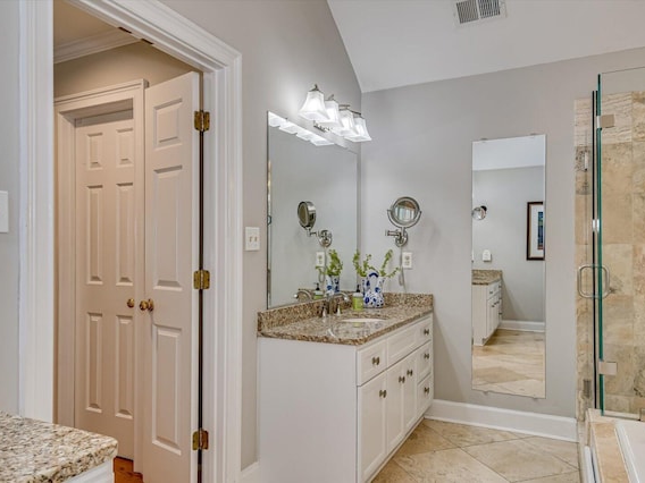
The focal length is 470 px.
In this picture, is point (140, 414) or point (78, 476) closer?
point (78, 476)

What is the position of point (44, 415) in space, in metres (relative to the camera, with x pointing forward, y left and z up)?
(1.43, 0.83, -0.52)

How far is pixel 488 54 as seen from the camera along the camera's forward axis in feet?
10.5

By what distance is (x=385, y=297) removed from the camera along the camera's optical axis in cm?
357

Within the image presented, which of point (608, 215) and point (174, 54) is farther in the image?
point (608, 215)

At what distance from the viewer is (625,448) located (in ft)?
6.14

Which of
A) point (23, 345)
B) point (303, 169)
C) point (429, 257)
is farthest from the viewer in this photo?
point (429, 257)

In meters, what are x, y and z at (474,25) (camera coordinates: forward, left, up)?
(3.07, -0.99, 1.41)

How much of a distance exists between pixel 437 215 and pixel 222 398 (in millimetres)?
2006

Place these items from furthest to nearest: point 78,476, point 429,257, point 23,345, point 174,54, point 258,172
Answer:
point 429,257 > point 258,172 > point 174,54 > point 23,345 > point 78,476

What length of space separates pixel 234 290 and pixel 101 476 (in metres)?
1.32

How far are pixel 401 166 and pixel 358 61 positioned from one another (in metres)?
0.83

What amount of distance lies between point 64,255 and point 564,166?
10.7 ft

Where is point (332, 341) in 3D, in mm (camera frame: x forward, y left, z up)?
(2214, -46, -468)

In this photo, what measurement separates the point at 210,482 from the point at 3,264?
139cm

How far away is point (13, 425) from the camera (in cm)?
103

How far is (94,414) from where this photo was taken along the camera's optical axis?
297 centimetres

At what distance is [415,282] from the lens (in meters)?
3.49

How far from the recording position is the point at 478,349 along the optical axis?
3305mm

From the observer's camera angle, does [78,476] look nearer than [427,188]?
Yes

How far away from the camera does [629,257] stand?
2587 mm

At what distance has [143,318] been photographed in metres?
2.56

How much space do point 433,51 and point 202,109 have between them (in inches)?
71.4
